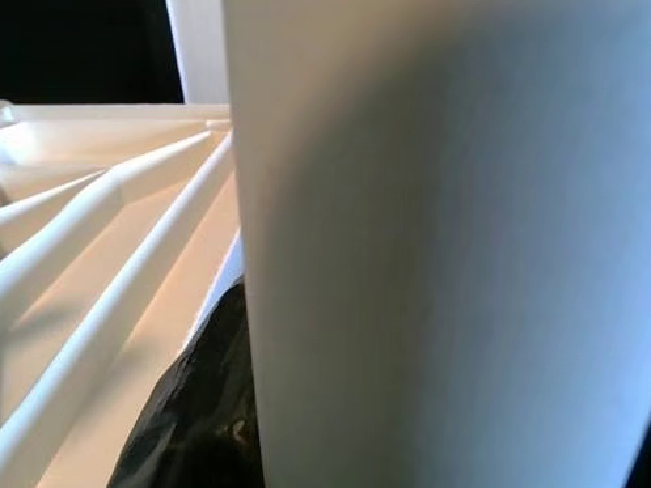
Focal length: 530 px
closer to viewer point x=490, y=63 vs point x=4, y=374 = Point x=490, y=63.
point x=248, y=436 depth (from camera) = 0.062 m.
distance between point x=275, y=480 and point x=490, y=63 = 0.051 m.
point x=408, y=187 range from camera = 0.048 m.
